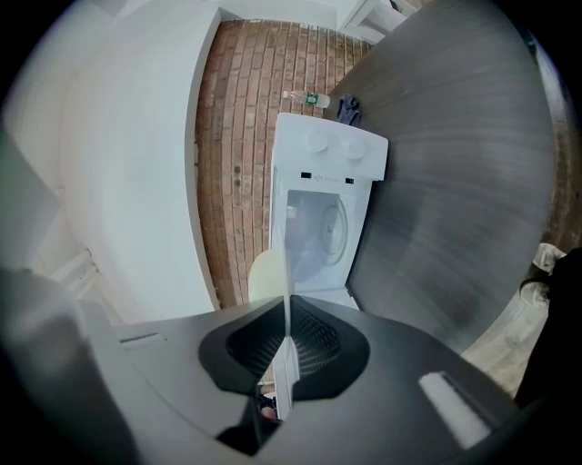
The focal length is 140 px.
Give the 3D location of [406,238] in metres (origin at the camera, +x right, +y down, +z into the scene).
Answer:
(0.229, 0.015, 0.224)

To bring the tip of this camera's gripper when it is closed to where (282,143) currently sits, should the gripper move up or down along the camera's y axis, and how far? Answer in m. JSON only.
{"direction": "up", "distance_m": 0.205}

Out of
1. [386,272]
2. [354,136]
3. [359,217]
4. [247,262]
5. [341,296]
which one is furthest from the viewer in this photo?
[247,262]

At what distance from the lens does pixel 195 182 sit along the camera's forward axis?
2.107 ft

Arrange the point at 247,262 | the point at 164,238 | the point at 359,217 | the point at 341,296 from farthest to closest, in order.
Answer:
the point at 247,262, the point at 164,238, the point at 341,296, the point at 359,217

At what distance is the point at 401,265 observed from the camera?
233 millimetres

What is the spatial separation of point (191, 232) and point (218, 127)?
58.3cm

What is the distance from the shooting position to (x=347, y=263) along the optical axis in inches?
15.22

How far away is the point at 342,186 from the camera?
29.3cm

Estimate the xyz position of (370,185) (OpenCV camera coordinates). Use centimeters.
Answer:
(19.4, -11.1, 30.0)

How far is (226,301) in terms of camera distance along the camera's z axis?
1.049 metres

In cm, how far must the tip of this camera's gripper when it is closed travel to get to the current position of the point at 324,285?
35.0

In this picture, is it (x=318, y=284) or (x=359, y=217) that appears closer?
(x=359, y=217)

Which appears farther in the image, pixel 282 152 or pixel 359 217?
pixel 359 217

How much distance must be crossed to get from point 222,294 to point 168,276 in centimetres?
44.5

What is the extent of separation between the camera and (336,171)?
9.97 inches

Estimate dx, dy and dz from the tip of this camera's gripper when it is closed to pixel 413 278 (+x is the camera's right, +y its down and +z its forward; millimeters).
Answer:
(238, 37, 95)

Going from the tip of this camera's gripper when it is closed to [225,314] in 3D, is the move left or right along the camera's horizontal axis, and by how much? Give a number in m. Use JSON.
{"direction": "left", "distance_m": 0.031}

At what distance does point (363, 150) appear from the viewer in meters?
0.229

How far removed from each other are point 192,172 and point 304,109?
0.674m

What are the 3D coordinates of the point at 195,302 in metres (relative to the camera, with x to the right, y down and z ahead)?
(-0.716, 0.543, 0.840)

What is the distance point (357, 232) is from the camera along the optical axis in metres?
0.348

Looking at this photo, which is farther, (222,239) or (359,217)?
(222,239)

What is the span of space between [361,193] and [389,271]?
0.192 metres

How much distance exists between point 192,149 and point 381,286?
3.096 ft

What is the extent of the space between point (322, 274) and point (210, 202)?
2.343 feet

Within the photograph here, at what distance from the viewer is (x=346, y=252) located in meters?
0.371
